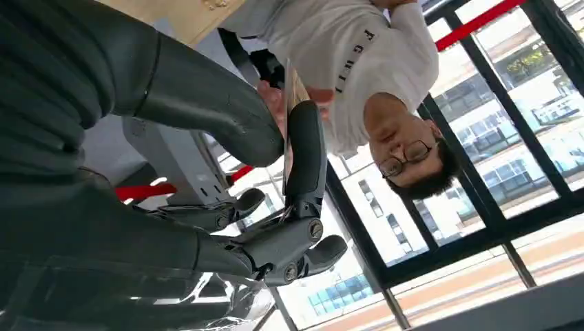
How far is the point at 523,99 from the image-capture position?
9.025ft

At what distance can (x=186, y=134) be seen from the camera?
1.469 metres

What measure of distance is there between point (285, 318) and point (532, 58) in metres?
3.895

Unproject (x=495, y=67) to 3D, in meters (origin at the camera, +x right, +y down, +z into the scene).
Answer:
(1.941, -0.954, 2.821)

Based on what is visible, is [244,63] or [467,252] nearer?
[244,63]

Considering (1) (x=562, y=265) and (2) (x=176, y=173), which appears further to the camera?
(1) (x=562, y=265)

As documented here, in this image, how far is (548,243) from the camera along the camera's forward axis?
300.8 cm

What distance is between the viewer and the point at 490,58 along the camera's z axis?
2.832 m

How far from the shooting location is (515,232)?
2.803 meters

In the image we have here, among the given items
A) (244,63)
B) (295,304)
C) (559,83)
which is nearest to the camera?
(244,63)

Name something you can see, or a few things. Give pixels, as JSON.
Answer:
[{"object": "thin card", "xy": [287, 82]}]

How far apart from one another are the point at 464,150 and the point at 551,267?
1.507 metres

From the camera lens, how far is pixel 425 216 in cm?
315.3

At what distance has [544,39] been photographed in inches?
104.55

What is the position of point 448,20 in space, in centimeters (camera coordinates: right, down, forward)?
(144.4, -136.3, 273.1)

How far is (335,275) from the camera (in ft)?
12.218

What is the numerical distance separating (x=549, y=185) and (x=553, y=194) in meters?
0.093

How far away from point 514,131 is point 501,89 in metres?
0.417
